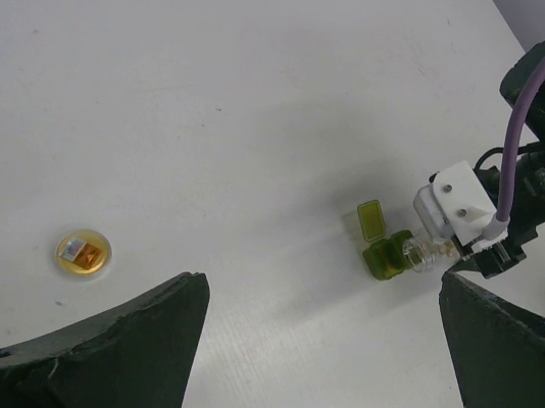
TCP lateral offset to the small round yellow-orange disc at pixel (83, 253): left: 19 centimeters
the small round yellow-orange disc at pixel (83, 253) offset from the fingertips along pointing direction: 10 centimeters
